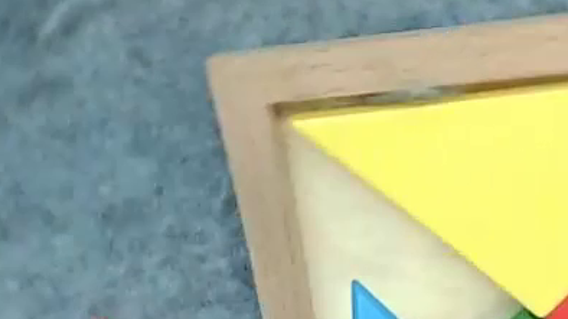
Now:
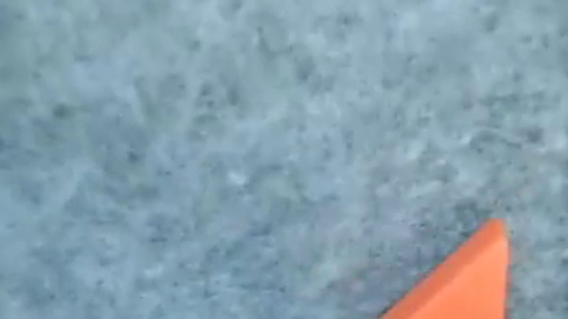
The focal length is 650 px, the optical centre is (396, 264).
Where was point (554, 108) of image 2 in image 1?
[214, 241]
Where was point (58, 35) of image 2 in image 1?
out of view
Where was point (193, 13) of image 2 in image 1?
out of view
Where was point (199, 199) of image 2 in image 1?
out of view
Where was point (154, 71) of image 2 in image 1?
out of view
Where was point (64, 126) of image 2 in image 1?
out of view
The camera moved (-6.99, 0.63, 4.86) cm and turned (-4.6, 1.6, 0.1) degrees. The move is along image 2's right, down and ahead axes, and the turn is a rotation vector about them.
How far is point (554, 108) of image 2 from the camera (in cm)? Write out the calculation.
Match in image 1: (214, 241)
Lens distortion: small
With the camera's turn undone = (214, 241) rotated by (4.6, -1.6, -0.1) degrees = (193, 188)
Shift in x = 193 - 554 = -361 px
Pixels from centre = 193 - 396 = -203 px
Depth = (focal length · move right - pixels from centre · move ahead) / shift = (650 · (-6.99) - (-203) · 4.86) / (-361) = (-4543.5 - (-986.58)) / (-361) = -3556.92 / (-361) = 9.9 cm
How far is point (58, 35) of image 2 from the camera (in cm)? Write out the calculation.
Match in image 1: out of view, so can't triangulate
Depth ≈ 9.3 cm
